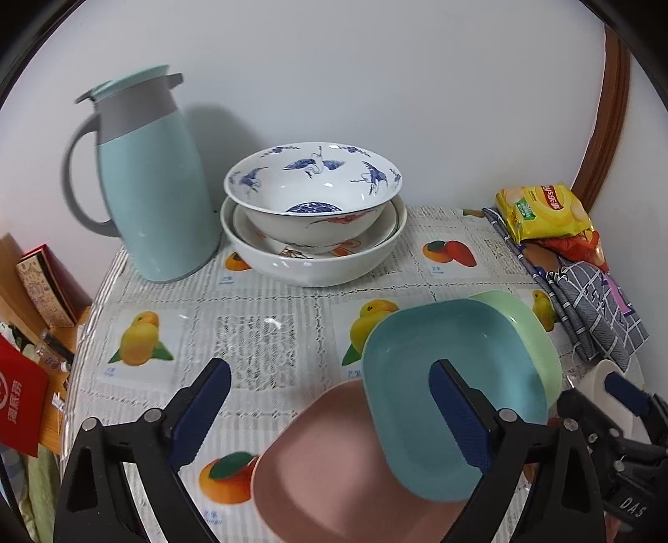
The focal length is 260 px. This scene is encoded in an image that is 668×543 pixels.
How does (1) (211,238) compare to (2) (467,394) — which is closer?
(2) (467,394)

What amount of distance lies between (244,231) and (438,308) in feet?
0.623

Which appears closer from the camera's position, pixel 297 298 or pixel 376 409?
pixel 376 409

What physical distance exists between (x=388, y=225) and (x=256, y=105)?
232mm

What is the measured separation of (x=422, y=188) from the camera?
387 mm

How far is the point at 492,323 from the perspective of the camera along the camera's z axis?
182 mm

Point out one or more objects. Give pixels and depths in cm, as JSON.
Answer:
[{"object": "jug", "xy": [155, 184], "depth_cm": 18.7}, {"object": "tabletop", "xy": [267, 293], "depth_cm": 26.3}, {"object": "blue plate", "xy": [412, 369], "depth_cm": 17.3}]

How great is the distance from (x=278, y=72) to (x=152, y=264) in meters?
0.280

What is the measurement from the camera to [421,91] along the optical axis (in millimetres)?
264

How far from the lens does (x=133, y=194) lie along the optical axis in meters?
0.179

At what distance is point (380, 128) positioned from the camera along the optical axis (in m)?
0.308

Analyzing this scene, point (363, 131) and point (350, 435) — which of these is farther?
point (363, 131)

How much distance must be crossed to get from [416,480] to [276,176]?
336 mm

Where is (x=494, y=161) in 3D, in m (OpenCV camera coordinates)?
(0.302, -0.237, 0.353)

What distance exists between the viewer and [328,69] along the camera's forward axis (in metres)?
0.236

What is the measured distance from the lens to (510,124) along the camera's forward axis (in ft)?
0.968

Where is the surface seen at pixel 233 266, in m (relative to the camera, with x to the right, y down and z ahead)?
(-0.113, -0.029, 0.285)

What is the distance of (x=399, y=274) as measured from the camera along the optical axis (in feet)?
0.936
